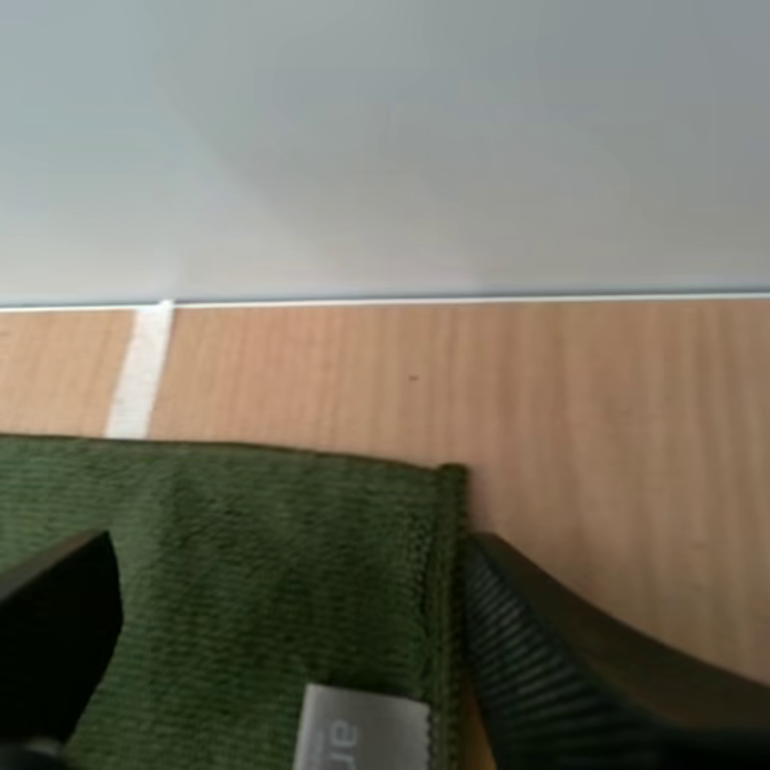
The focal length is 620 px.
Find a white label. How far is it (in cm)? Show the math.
Pixel: (356, 730)
Edge pixels: (299, 726), (430, 726)
Span in the image = 430 - 299 = 131 px
Physical span: about 2.6 cm
Distance from the camera = focal length * physical span / span in the image = 620 * 2.6 / 131 = 12.3 cm
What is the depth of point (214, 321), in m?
0.16
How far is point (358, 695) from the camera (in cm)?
12.0
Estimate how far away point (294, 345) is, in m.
0.15
